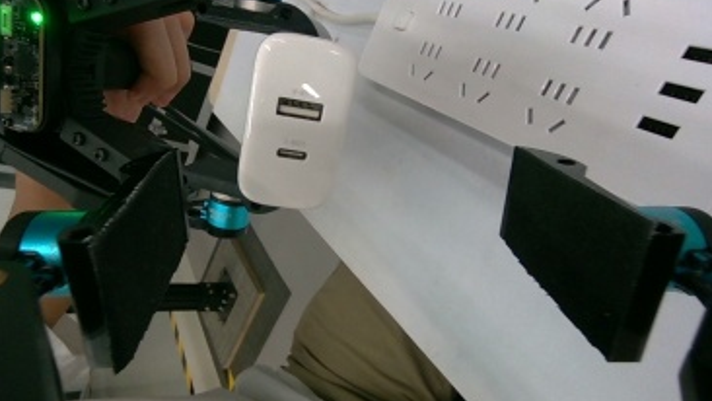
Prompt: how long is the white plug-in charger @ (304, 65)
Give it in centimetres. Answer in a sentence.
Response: The longest side of the white plug-in charger @ (304, 65) is approximately 4.5 cm.

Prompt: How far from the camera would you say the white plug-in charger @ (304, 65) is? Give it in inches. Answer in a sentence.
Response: Relative to the camera, the white plug-in charger @ (304, 65) sits at a depth of 4.3 in.

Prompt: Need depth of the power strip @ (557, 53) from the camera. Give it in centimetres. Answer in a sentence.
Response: The z-distance from the camera to the power strip @ (557, 53) is 19.2 cm.

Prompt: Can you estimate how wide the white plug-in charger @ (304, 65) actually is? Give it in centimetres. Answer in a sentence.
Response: In reality, the white plug-in charger @ (304, 65) is 2.7 cm wide.

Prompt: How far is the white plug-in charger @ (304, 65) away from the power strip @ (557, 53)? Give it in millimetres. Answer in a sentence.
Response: The white plug-in charger @ (304, 65) and the power strip @ (557, 53) are 144 mm apart.

